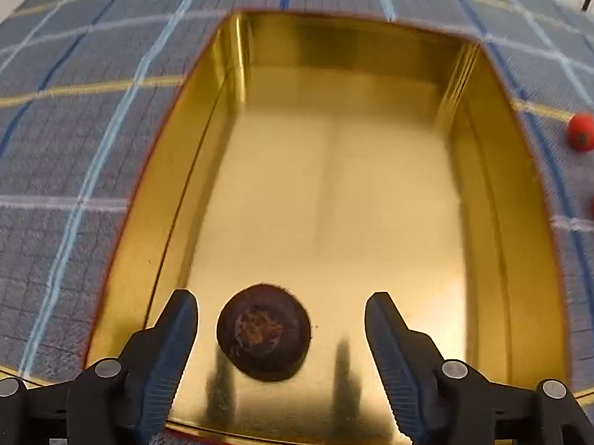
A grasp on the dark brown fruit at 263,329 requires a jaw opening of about 37 millimetres.
